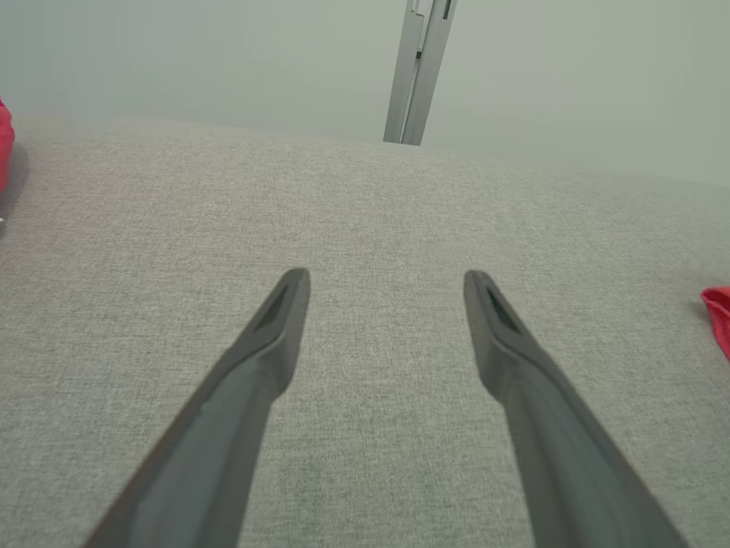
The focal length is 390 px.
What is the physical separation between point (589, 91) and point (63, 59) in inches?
36.14

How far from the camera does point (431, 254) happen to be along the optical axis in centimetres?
25.9

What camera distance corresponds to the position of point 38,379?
0.164 m

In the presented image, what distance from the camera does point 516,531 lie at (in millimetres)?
152

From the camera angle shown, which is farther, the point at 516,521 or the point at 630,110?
the point at 630,110

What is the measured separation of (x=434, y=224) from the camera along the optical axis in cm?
28.8

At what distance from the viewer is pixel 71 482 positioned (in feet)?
0.462

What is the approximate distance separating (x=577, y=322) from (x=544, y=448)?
0.648 feet

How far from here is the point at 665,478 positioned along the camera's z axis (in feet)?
0.568

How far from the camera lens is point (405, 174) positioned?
34.8cm

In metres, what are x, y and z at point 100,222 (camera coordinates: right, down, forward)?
(-0.166, -0.033, 0.239)

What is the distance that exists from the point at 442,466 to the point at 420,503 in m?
0.018

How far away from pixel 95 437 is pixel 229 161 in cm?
23.1

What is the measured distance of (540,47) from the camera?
638 mm

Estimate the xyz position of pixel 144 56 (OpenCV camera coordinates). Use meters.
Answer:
(-0.355, -0.352, 0.601)

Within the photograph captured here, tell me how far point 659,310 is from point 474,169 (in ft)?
0.685

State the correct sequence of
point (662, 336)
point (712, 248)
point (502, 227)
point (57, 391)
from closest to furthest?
point (57, 391)
point (662, 336)
point (502, 227)
point (712, 248)

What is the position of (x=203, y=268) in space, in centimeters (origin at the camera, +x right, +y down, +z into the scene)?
(-9.2, -0.3, 22.1)

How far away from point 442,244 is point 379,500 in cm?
16.8

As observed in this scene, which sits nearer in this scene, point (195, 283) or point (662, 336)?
point (195, 283)

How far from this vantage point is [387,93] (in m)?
0.672

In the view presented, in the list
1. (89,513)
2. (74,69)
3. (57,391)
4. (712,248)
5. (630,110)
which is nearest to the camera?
(89,513)

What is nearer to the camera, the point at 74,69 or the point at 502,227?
the point at 502,227
